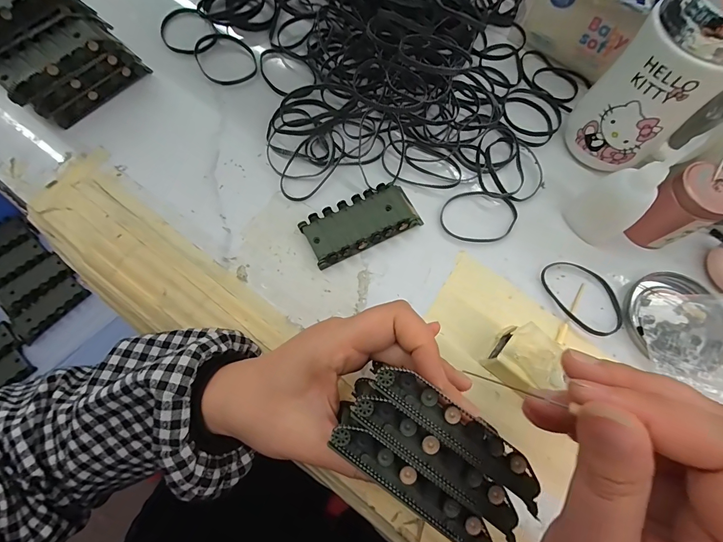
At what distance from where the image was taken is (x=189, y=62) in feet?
1.179

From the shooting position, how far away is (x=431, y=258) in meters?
0.299

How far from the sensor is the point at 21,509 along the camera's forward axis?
0.738 ft

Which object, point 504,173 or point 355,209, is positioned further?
point 504,173

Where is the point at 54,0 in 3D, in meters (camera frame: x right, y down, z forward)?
(-0.258, -0.227, 0.300)

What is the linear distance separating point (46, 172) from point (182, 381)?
256 mm

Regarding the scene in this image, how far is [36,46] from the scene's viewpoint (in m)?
0.298

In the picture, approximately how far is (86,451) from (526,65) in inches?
19.57

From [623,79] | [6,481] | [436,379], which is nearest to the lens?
[436,379]

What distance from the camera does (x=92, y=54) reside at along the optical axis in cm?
30.1

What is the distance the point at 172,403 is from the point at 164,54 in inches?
13.69

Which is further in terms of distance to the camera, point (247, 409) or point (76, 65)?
point (76, 65)

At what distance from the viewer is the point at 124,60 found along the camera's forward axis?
0.322 meters

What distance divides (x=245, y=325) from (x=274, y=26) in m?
0.321

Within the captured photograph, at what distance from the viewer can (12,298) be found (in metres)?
0.488

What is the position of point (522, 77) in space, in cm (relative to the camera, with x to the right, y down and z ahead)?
(16.7, -20.2, 37.2)

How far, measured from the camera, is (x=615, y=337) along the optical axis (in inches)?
11.10

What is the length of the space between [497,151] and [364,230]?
0.161 meters

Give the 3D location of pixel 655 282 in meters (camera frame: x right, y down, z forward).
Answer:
(0.245, 0.010, 0.298)

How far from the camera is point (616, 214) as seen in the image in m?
0.277

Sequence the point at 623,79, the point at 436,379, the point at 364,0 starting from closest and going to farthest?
the point at 436,379 → the point at 623,79 → the point at 364,0

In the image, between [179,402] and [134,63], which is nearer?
[179,402]

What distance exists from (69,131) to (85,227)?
110 mm
